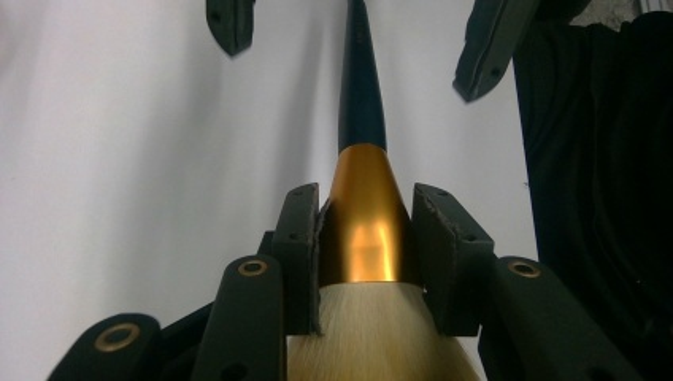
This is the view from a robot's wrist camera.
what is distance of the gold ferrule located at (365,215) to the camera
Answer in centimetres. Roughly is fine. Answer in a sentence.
Seen from the camera, the gold ferrule located at (365,215) lies at a depth of 9 centimetres.
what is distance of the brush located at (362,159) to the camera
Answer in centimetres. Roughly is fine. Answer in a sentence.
Seen from the camera, the brush located at (362,159) lies at a depth of 10 centimetres.
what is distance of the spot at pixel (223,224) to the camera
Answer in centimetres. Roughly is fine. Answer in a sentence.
Seen from the camera, the spot at pixel (223,224) lies at a depth of 20 centimetres.
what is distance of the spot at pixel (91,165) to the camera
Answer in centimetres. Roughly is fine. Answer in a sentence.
Seen from the camera, the spot at pixel (91,165) lies at a depth of 20 centimetres.
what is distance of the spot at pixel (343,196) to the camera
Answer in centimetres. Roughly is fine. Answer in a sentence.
Seen from the camera, the spot at pixel (343,196) lies at a depth of 9 centimetres.
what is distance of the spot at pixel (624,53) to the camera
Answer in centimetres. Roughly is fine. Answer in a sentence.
Seen from the camera, the spot at pixel (624,53) lies at a depth of 33 centimetres.
